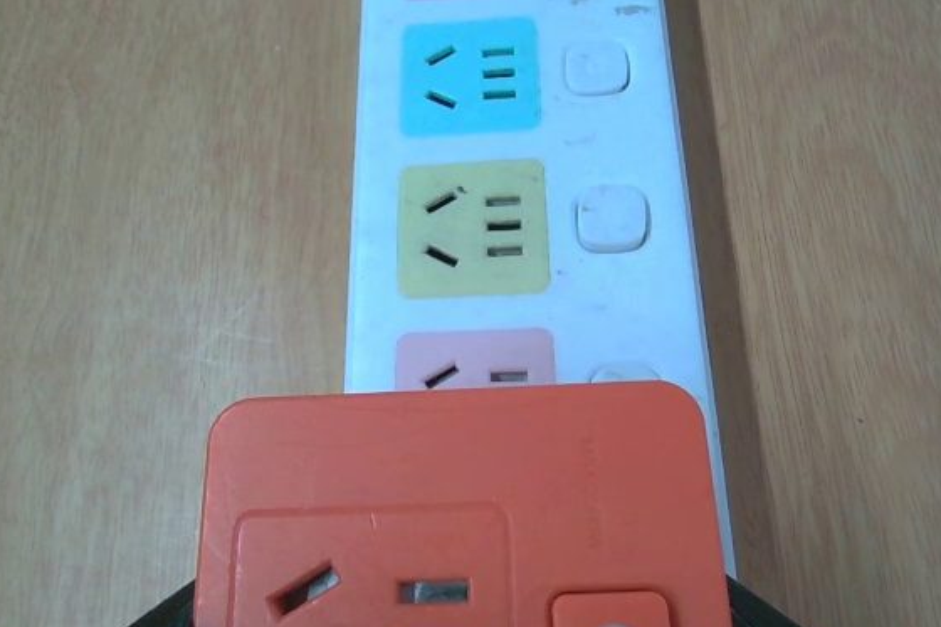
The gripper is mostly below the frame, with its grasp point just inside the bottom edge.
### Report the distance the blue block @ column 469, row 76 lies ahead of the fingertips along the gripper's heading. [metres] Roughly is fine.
0.11 metres or so.

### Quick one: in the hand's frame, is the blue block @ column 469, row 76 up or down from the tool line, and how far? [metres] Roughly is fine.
Move the gripper 0.07 metres up.

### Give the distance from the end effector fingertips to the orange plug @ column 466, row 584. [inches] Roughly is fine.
1 inch away.

